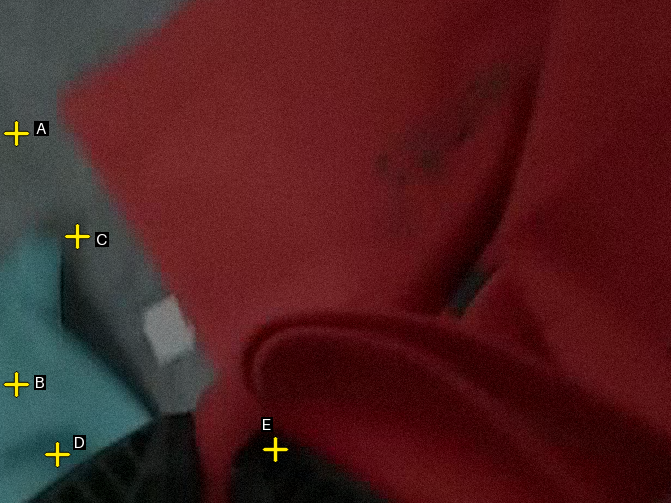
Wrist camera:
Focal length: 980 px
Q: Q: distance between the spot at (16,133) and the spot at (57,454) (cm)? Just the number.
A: 11
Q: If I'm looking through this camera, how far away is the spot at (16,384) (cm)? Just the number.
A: 28
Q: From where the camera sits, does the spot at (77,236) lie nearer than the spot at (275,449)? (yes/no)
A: no
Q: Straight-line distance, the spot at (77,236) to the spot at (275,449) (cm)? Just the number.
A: 20
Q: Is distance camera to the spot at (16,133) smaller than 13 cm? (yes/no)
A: no
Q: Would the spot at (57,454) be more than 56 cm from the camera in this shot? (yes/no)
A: no
